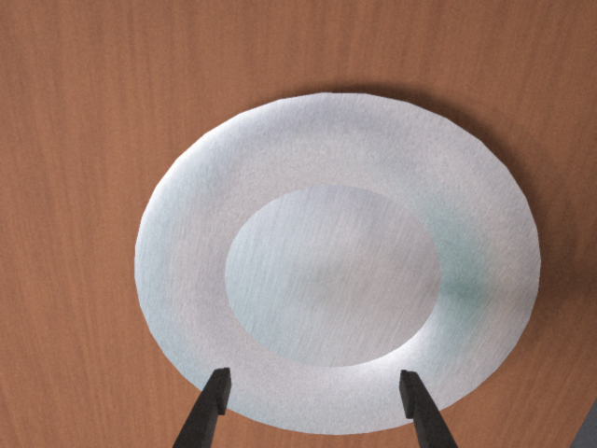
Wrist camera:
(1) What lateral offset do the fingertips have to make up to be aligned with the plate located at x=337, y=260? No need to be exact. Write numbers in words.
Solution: Right: one centimetre
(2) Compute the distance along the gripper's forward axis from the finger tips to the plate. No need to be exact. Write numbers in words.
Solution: Six centimetres
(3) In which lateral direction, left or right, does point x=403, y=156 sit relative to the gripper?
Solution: Right
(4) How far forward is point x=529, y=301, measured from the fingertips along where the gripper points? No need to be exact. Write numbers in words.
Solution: Four centimetres
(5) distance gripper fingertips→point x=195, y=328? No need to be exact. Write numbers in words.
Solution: Eight centimetres
